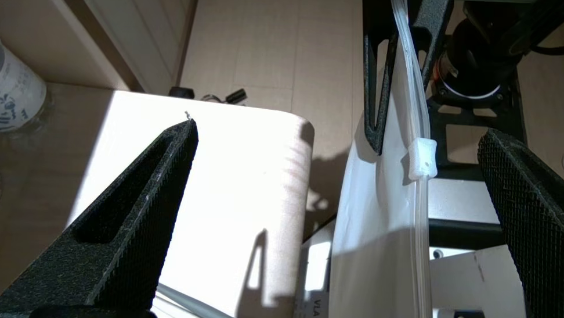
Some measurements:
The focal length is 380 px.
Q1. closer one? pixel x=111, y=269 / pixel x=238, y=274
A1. Pixel x=111, y=269

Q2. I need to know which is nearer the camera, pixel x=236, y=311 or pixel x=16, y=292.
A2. Pixel x=16, y=292

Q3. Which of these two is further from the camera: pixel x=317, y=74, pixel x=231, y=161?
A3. Pixel x=317, y=74

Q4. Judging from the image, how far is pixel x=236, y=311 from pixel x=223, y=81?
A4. ~40.3 in

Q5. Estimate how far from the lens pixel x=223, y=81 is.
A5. ~49.6 in

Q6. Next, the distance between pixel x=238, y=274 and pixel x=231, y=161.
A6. ~4.1 in

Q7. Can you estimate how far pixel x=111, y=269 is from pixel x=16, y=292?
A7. ~0.6 in

